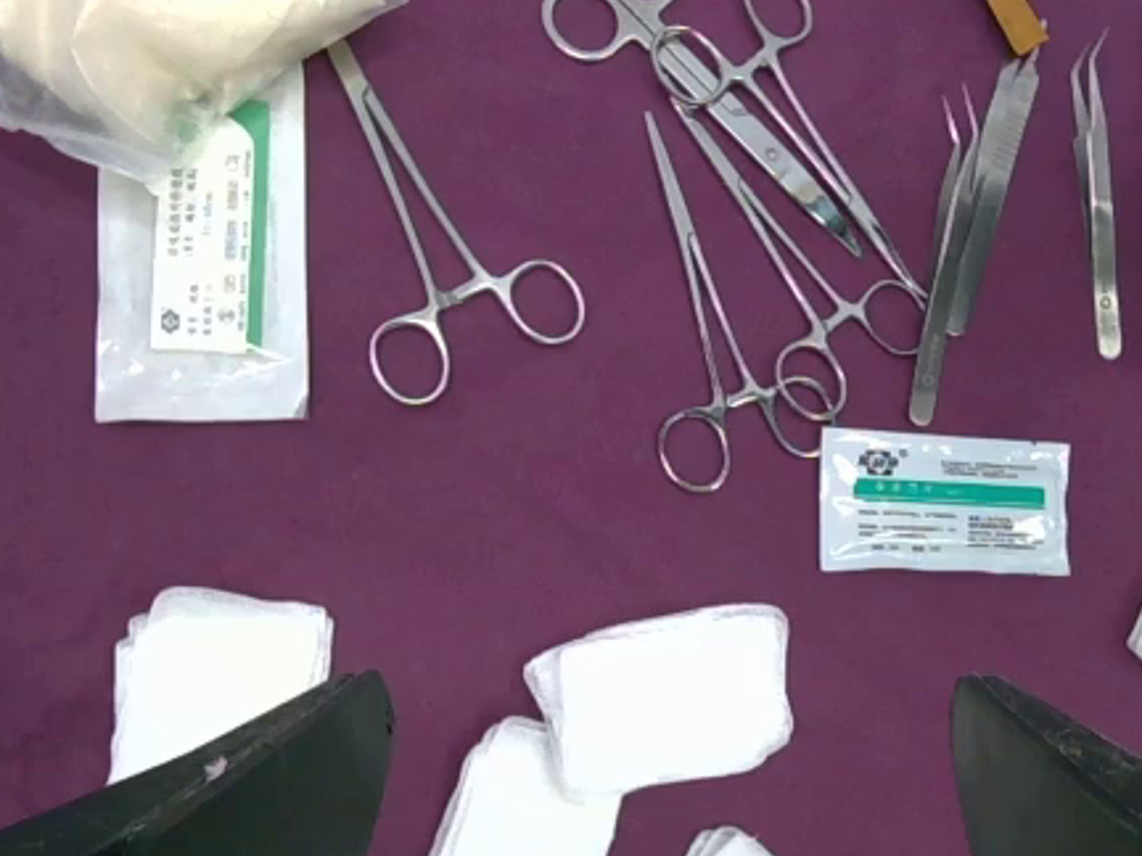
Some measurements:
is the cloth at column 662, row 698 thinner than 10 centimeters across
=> Yes.
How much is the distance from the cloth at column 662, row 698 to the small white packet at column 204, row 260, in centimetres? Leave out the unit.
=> 19.1
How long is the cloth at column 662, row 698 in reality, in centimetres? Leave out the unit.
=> 7.7
